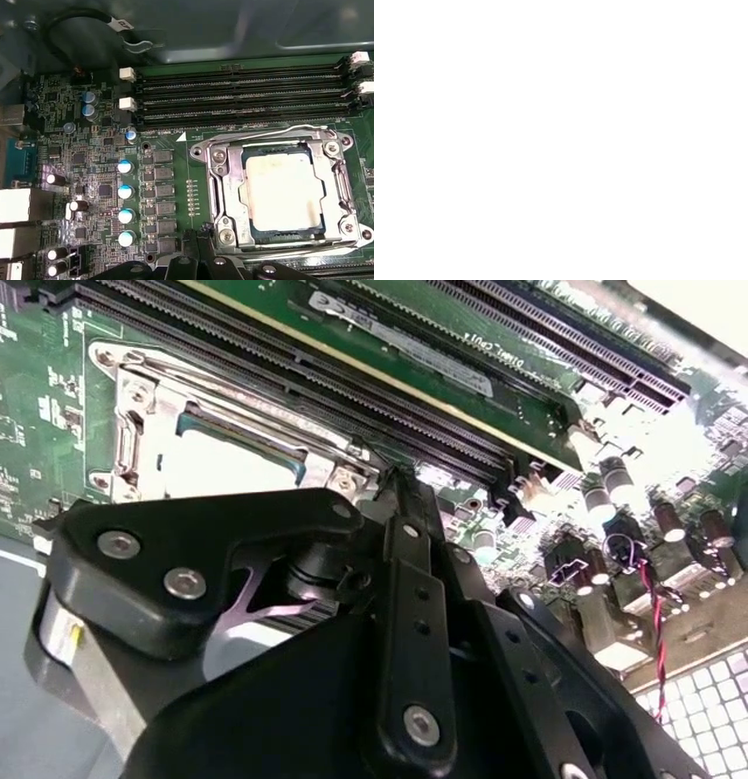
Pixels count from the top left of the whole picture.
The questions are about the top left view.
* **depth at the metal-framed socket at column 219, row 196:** 7 inches
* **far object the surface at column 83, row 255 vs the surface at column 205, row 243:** the surface at column 83, row 255
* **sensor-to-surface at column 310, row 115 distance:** 7 inches
